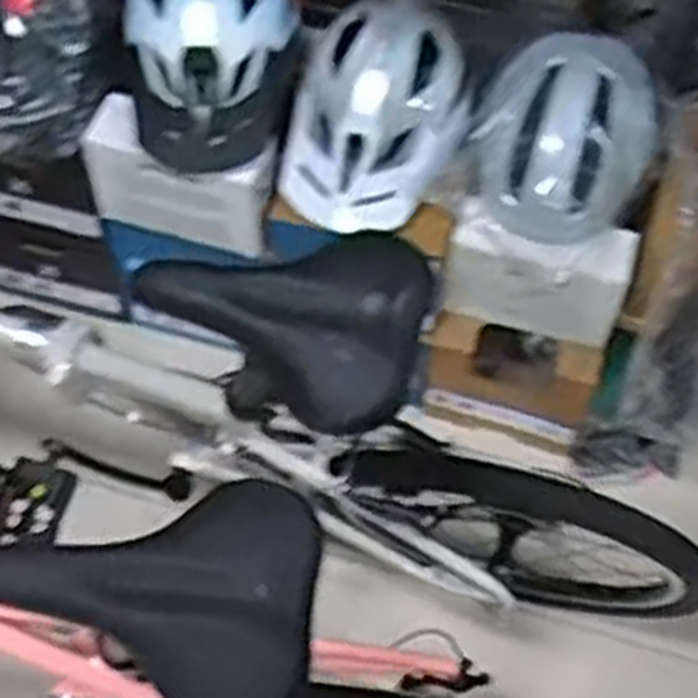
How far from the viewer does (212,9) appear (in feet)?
4.47

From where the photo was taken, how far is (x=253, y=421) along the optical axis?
45.88 inches

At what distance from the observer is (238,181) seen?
142.6 centimetres

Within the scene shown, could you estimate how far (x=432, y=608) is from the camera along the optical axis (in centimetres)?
148.3

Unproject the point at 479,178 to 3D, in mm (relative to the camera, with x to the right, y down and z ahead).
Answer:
(164, -214, 1444)

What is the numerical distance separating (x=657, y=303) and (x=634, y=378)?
10.0 centimetres

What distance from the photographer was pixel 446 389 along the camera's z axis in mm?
1650

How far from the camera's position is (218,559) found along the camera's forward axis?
75.2cm

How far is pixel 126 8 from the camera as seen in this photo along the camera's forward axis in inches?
54.40

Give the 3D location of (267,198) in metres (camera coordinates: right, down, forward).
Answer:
(-0.103, -0.189, 1.438)

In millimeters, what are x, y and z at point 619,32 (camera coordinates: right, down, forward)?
(344, -402, 1475)

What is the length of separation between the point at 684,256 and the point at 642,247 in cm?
13.0

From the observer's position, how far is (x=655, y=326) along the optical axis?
147.1cm

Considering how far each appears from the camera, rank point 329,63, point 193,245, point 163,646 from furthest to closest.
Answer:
point 193,245 → point 329,63 → point 163,646

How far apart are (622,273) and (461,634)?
1.614 ft

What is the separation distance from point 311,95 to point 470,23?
1.030 ft

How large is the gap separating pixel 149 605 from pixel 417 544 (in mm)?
563

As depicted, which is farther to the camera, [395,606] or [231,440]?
[395,606]

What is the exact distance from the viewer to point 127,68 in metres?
1.43

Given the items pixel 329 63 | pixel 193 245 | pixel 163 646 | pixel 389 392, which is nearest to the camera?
pixel 163 646

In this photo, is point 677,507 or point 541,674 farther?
point 677,507

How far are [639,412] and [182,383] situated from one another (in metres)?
0.65

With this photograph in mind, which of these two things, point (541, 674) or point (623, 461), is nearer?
point (541, 674)
